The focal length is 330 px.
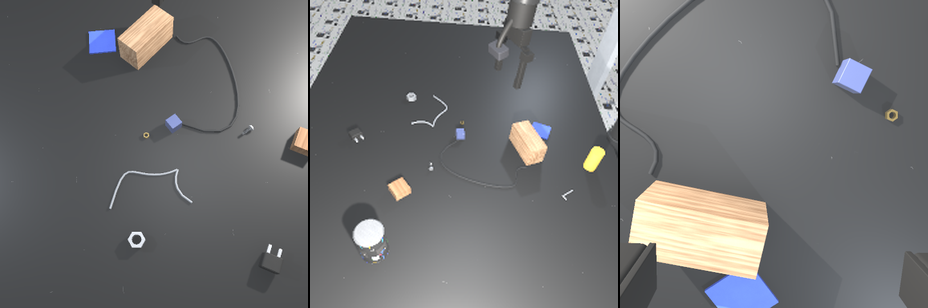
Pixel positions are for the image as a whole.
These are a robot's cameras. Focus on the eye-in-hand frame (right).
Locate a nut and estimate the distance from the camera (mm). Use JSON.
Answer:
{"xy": [889, 112], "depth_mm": 395}

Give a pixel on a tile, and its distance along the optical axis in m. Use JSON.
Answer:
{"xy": [741, 293], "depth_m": 0.428}

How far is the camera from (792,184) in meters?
0.410

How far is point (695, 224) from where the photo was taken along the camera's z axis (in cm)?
33.4

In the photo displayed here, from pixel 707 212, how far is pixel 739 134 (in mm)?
105

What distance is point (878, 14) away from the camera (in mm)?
380

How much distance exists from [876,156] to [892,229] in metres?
0.100

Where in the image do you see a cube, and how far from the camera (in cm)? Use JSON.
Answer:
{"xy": [852, 75], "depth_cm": 36.2}

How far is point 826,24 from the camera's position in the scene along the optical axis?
0.378 meters

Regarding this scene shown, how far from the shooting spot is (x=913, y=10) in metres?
0.381

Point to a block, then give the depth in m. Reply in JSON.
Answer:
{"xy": [701, 228], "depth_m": 0.335}

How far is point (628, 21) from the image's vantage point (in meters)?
0.362

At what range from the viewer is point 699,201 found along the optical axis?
1.183 ft

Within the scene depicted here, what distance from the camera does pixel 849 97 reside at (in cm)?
39.5

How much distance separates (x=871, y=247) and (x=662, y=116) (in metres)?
0.311

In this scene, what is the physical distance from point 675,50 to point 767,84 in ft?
0.363

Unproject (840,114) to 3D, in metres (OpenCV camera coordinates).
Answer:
(0.079, -0.047, 0.398)

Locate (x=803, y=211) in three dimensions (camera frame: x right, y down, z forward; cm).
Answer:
(3.7, 7.2, 41.8)
